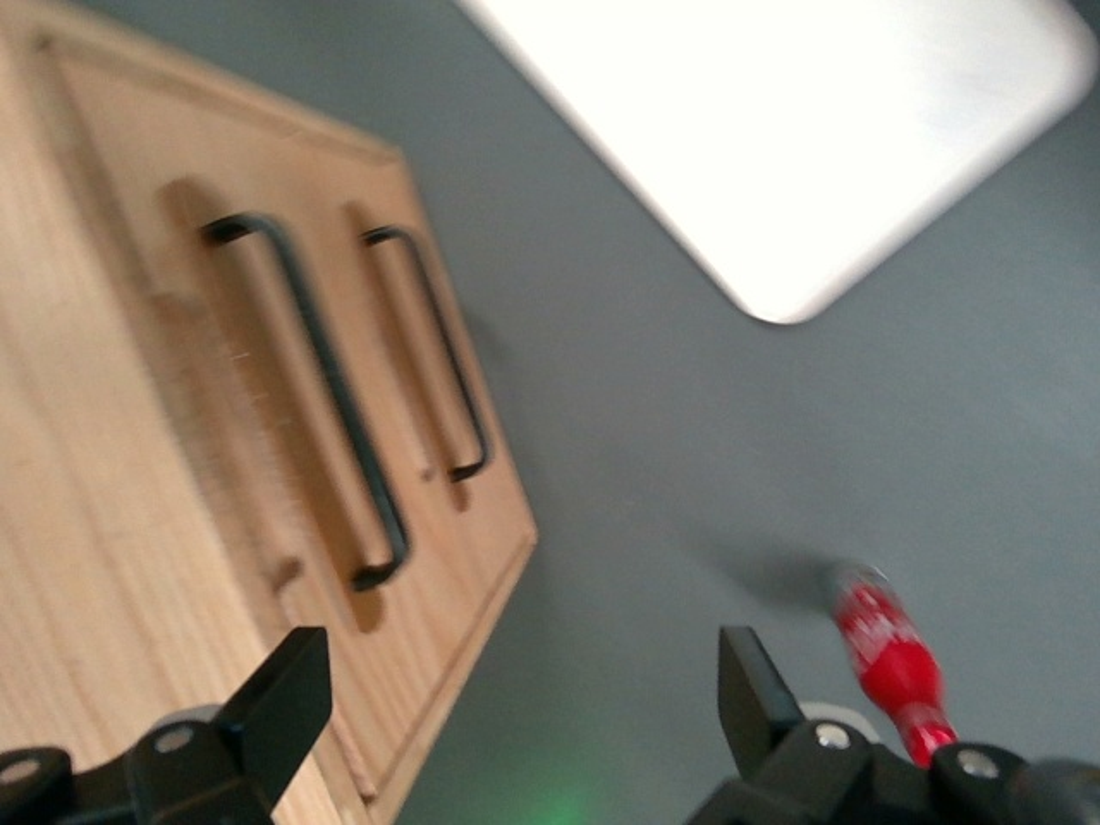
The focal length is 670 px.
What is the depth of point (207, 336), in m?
0.250
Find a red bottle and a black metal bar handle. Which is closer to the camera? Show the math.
Red bottle: at (896, 669), depth ≈ 43.8 cm
Black metal bar handle: at (227, 231), depth ≈ 27.0 cm
Comparison: 27.0 < 43.8
Closer: black metal bar handle
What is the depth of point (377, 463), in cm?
29.2
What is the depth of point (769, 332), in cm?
49.8
